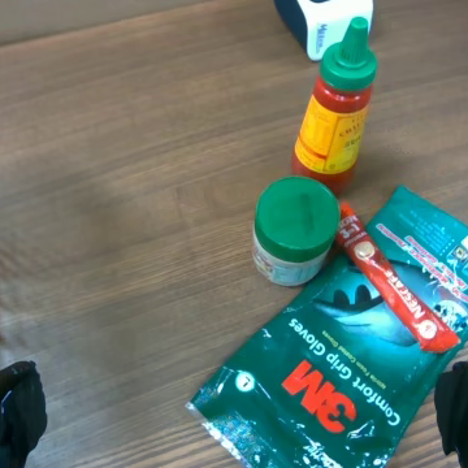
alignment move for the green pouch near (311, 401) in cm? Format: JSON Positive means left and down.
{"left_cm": -5.0, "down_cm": 18.7}
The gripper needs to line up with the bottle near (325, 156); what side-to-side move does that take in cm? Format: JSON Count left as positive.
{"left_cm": -6.9}
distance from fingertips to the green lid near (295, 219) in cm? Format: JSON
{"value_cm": 23.7}
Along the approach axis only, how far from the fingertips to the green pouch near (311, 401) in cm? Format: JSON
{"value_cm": 16.6}
